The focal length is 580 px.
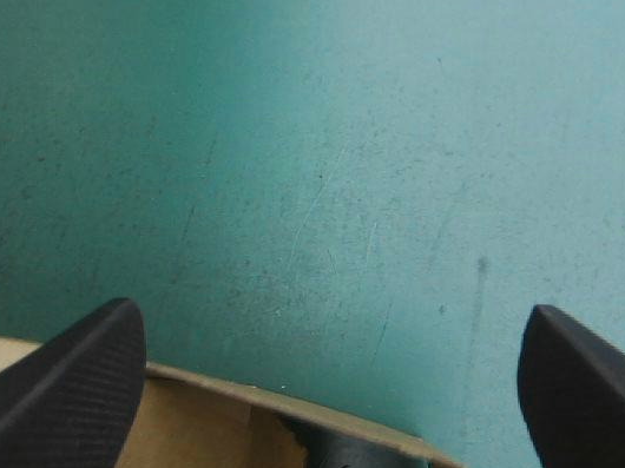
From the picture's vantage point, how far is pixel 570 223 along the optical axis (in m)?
0.358

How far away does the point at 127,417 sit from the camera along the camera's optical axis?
0.384ft

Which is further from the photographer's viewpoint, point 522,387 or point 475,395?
point 475,395

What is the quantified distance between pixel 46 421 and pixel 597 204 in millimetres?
349

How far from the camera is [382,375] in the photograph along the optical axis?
0.353m

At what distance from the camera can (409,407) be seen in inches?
13.70

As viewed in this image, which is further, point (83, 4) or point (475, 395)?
point (83, 4)

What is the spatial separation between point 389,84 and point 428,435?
221 millimetres

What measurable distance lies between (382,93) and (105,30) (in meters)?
0.206

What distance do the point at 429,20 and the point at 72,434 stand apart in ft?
1.208

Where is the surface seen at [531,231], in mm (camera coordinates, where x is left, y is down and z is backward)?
(-135, -2, -359)

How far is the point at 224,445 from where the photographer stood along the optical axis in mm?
354

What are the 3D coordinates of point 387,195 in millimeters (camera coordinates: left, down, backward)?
(-48, -25, -373)

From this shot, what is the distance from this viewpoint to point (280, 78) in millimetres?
396

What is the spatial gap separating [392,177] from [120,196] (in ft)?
0.590

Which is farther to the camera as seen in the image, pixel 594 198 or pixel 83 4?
pixel 83 4

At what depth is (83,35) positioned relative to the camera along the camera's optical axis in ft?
1.370

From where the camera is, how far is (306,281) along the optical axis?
36.8 centimetres

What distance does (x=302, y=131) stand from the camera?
1.270 feet

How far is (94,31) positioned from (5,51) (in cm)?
6.6

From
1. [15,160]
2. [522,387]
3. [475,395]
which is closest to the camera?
[522,387]

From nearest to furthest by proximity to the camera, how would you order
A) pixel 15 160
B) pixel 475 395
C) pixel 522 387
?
1. pixel 522 387
2. pixel 475 395
3. pixel 15 160

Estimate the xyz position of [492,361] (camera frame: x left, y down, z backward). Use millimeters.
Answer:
(-105, 74, -347)
